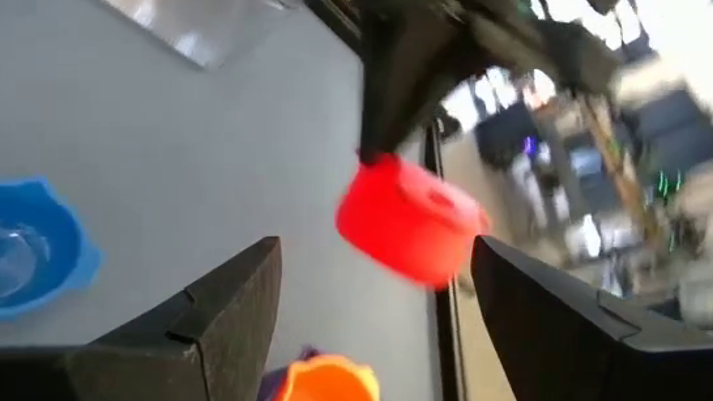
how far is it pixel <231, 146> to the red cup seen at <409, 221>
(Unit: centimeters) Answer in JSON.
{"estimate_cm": 20.9}
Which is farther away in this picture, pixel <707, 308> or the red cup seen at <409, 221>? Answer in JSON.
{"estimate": "pixel <707, 308>"}
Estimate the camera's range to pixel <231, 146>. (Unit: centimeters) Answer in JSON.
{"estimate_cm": 33.8}
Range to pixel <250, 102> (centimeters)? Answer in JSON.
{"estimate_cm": 37.8}
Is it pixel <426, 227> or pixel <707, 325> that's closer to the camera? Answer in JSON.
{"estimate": "pixel <426, 227>"}
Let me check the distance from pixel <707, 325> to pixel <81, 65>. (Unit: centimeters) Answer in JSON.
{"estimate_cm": 527.9}
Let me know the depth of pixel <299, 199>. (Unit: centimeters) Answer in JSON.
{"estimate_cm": 37.3}
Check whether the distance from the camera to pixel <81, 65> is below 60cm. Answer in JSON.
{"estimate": true}
